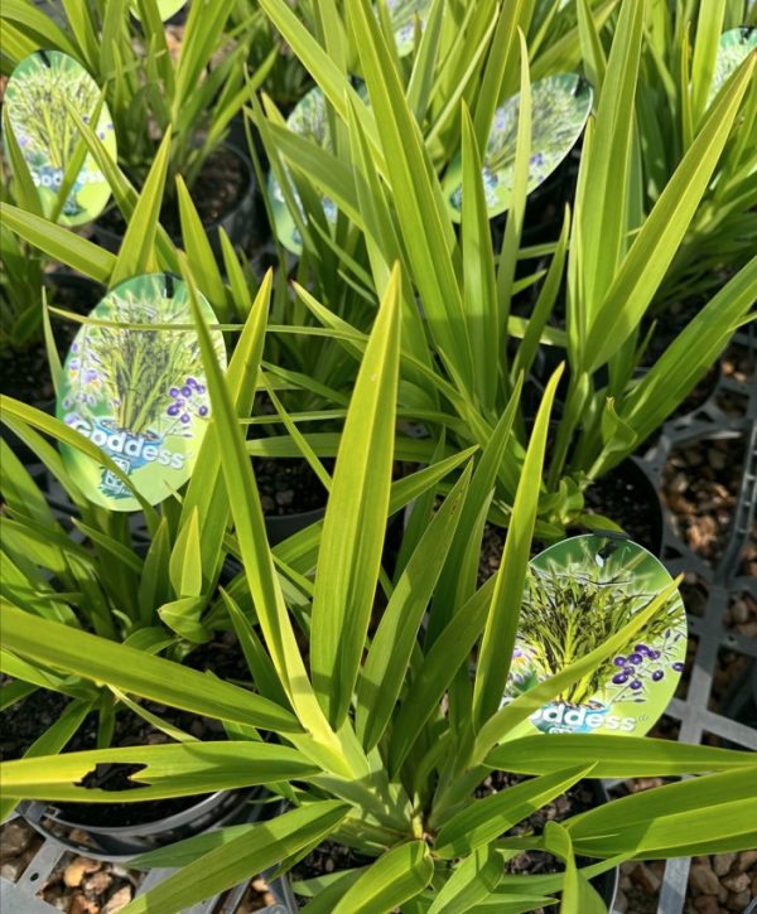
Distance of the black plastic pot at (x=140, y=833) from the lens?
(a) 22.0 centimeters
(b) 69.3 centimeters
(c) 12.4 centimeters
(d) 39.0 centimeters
b
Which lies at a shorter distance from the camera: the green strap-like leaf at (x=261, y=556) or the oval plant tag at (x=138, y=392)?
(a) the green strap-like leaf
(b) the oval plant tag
a
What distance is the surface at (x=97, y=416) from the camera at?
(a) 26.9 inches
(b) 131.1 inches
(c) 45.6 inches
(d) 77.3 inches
a
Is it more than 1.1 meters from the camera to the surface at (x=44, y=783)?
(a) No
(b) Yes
a
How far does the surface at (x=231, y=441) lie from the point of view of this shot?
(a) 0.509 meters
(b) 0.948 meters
a
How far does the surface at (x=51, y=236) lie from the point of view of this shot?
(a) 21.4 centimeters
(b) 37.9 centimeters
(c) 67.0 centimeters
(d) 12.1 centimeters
c
